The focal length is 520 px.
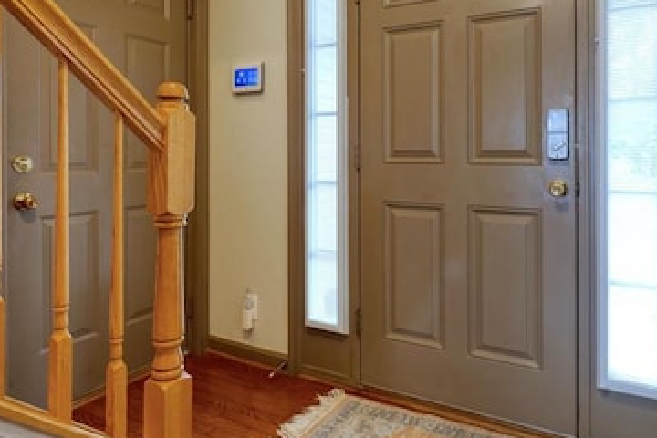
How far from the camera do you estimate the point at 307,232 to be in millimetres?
2439

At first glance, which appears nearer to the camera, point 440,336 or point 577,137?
point 577,137

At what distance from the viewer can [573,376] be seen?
1.83m

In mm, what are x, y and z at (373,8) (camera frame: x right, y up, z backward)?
(194, 898, -2112)

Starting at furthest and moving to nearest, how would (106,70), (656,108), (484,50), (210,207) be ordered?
(210,207)
(484,50)
(656,108)
(106,70)

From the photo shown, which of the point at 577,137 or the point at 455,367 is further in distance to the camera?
the point at 455,367

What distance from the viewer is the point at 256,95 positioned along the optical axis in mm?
2516

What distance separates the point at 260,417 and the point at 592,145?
163 cm

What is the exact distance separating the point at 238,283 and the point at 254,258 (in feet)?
0.58

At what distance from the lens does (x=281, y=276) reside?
2.54m

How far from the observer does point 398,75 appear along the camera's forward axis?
2090mm

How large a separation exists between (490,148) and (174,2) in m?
1.69

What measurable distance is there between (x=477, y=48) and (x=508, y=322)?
1.05m

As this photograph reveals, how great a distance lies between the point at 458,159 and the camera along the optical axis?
1.98 metres

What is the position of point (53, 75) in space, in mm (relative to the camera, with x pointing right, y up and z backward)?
(-1085, 587, -2184)

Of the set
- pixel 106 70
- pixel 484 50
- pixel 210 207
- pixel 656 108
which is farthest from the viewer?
pixel 210 207

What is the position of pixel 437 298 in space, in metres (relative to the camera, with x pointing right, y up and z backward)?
(0.45, -0.31, -2.11)

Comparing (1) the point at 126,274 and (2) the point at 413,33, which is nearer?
(2) the point at 413,33

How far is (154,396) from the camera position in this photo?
123 centimetres

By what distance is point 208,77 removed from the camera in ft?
8.69

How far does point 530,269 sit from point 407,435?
756 millimetres

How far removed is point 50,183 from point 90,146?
21 centimetres

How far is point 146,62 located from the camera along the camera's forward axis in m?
2.44
